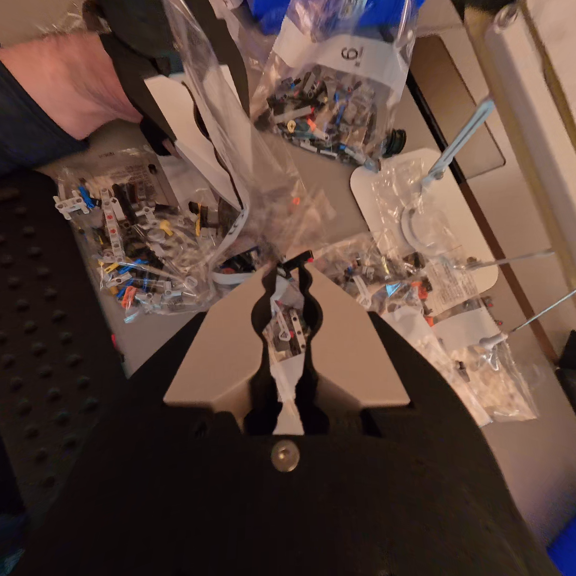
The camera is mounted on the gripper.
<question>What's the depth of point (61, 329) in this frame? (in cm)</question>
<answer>~22.2 cm</answer>
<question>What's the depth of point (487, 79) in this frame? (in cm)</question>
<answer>~19.5 cm</answer>
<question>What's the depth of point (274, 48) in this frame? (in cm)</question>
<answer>~30.5 cm</answer>
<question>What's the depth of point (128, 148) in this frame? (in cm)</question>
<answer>~27.9 cm</answer>
